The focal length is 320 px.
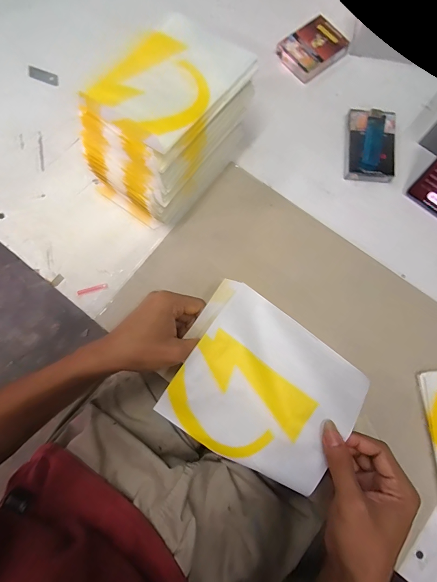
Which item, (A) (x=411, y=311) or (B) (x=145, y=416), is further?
(B) (x=145, y=416)

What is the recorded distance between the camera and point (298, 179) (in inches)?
17.79

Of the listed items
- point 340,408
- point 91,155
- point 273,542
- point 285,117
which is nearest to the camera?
point 340,408

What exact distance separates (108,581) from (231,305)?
28.8 cm

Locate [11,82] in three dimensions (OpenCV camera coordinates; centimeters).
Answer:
(-30.8, -30.9, 48.2)

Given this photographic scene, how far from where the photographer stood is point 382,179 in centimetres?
43.2

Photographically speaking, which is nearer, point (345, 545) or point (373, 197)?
point (345, 545)

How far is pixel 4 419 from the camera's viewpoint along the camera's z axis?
1.059 ft

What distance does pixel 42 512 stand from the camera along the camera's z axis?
0.39 metres

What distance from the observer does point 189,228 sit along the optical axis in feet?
1.41

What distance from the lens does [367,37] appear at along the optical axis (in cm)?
46.7

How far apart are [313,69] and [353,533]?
0.55 metres

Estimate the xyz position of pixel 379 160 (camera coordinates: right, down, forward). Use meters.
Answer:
(0.212, -0.172, 0.428)

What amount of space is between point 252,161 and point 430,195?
0.780 feet

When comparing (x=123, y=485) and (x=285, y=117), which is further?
(x=285, y=117)

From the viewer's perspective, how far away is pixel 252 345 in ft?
1.09

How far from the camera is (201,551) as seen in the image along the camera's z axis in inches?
16.97

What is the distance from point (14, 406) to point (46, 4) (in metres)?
0.59

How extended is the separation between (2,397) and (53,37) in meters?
0.52

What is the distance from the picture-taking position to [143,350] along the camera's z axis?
0.32m

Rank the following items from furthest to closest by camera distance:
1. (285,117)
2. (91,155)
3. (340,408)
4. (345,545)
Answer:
(285,117) → (91,155) → (340,408) → (345,545)

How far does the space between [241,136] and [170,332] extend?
0.990 feet

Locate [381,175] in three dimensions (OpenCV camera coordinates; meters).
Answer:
(0.218, -0.153, 0.432)
